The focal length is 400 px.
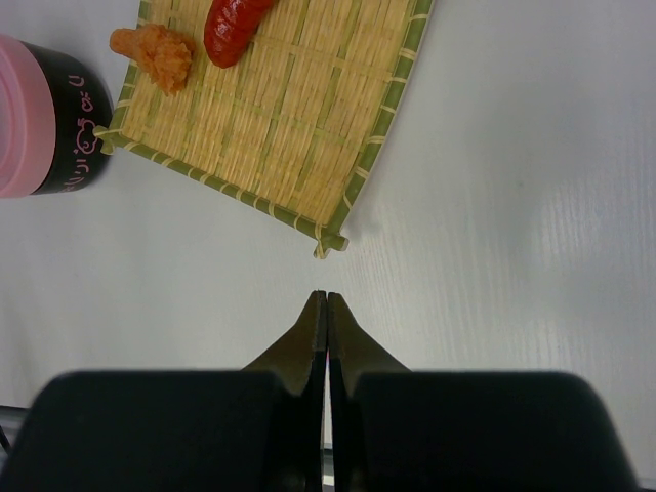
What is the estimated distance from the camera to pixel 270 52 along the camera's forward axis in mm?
261

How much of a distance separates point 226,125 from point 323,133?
7.8 centimetres

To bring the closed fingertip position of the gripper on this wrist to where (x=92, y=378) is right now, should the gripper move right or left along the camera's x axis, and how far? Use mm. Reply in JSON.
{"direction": "left", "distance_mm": 19}

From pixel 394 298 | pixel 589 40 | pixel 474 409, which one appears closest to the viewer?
pixel 474 409

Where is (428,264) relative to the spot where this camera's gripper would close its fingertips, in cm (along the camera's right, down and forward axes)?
(6.1, -1.0, 9.8)

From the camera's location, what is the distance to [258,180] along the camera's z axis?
0.278 meters

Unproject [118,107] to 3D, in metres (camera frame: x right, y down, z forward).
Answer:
(-0.164, -0.110, 0.304)

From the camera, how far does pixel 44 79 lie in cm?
28.6

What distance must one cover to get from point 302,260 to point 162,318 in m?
0.158

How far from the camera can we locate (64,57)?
31.1cm

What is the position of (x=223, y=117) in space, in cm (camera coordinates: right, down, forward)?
(-7.7, -9.4, 28.4)

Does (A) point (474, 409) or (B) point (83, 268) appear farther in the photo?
(B) point (83, 268)

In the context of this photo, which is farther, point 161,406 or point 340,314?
point 340,314

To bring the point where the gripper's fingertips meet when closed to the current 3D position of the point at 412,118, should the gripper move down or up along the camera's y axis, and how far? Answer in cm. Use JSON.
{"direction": "up", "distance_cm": 9.7}

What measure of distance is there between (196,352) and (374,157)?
229 mm

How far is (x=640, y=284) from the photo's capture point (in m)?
0.203

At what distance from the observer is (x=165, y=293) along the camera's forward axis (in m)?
0.348

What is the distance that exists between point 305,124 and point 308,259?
0.297ft

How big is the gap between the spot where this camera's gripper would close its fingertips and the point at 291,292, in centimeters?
14.6

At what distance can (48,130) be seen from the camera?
0.947ft

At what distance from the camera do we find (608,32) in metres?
0.190

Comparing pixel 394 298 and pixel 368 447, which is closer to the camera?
pixel 368 447

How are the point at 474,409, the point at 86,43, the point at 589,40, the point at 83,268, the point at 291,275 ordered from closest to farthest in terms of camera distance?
the point at 474,409 < the point at 589,40 < the point at 291,275 < the point at 86,43 < the point at 83,268

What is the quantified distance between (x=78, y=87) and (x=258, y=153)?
0.161m

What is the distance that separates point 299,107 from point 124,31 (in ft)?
0.452

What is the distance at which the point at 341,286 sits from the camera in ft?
0.899

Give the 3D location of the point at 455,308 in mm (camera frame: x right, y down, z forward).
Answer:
(75, 35, 244)
